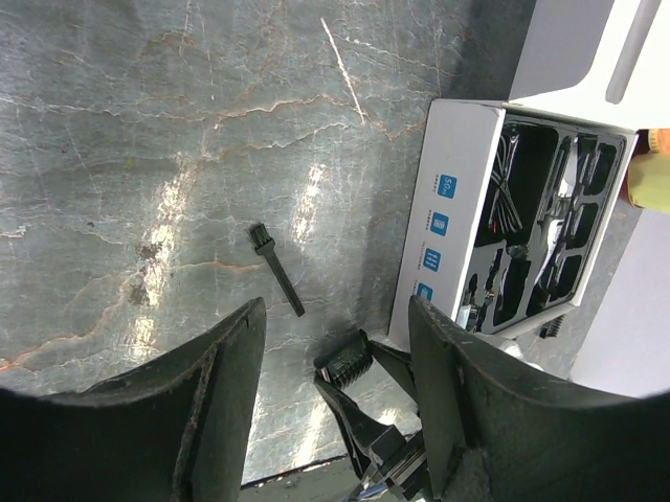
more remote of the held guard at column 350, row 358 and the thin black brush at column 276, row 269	held guard
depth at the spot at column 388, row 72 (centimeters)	27.4
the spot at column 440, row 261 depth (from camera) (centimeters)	31.5
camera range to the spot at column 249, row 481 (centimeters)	32.5
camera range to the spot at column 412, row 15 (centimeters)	27.0
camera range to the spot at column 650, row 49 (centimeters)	36.3
